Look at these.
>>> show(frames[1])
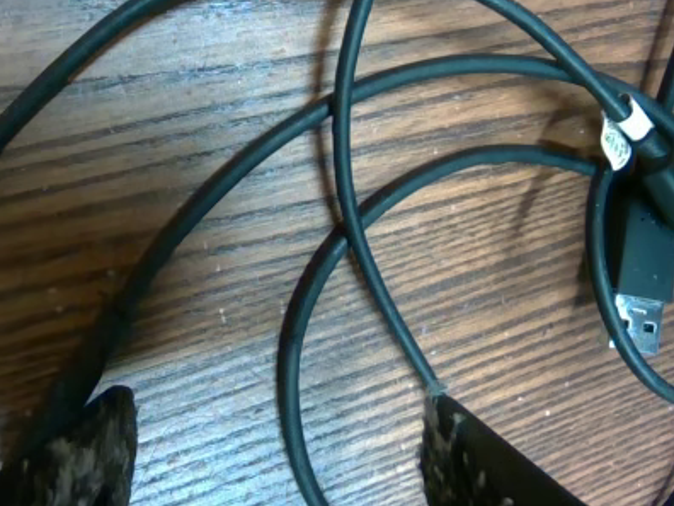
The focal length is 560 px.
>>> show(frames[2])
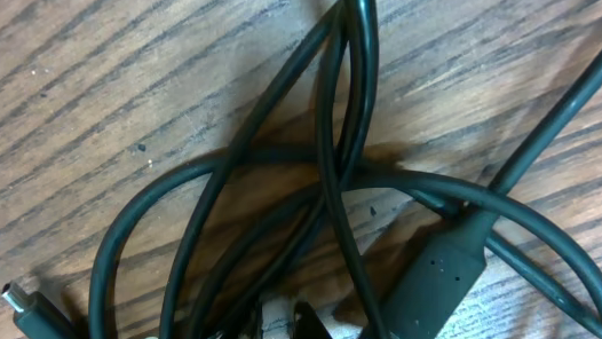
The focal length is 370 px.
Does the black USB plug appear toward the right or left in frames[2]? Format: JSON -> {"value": "left"}
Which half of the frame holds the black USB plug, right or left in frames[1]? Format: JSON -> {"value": "right"}
